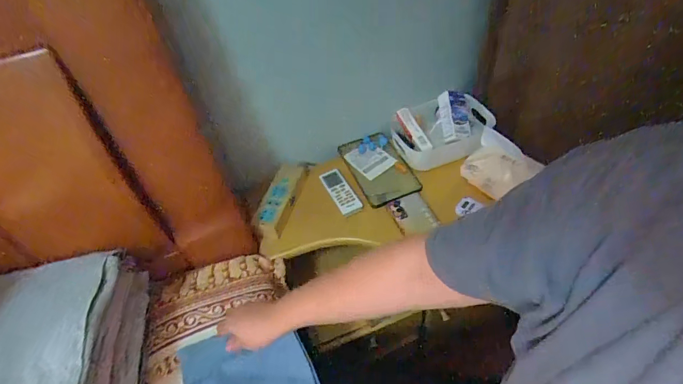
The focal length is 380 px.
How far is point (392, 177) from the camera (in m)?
0.831
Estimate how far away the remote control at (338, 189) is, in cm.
79.6
